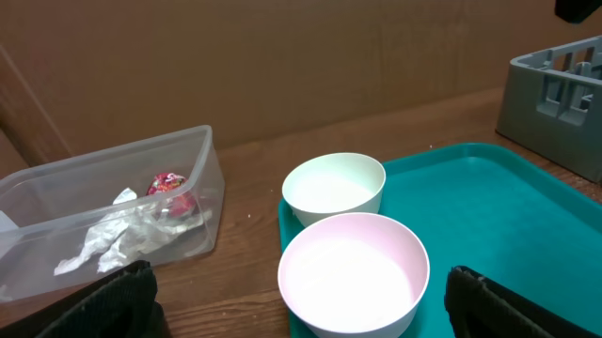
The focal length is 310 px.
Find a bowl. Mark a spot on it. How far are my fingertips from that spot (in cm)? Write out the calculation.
Where the fingertips would meet: at (299, 277), depth ~ 9.5 cm
Bowl: at (354, 268), depth ~ 28.1 cm
Forward = object depth - fingertip depth = 28.1 - 9.5 = 18.6 cm
Right of the fingertips ~ 4.9 cm
Down from the fingertips ~ 5.7 cm
Straight-line distance = sqrt(forward**2 + right**2 + down**2) = sqrt(18.6**2 + 4.9**2 + 5.7**2) = 20.1 cm
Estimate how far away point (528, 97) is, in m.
0.393
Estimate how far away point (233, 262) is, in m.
0.342
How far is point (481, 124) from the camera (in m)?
0.494
